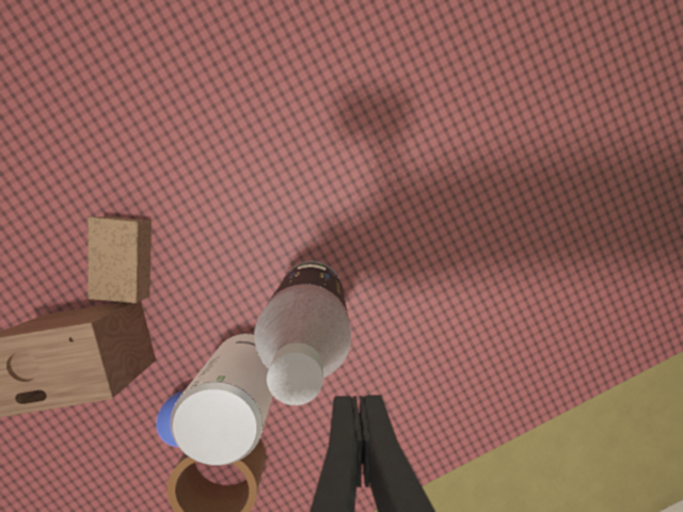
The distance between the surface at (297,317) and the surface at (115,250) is 23 cm.
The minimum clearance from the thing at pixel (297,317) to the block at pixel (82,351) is 15 cm.
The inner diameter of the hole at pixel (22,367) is 3 cm.
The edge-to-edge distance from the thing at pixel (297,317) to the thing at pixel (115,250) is 14 cm.
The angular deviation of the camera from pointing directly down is 9 deg.
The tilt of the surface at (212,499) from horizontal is 90 deg.
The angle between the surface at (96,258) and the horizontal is 0 deg.
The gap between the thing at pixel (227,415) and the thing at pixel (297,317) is 4 cm.
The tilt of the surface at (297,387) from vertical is 90 deg.
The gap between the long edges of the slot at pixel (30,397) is 1 cm.
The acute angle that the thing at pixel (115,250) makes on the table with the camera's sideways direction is 84 deg.
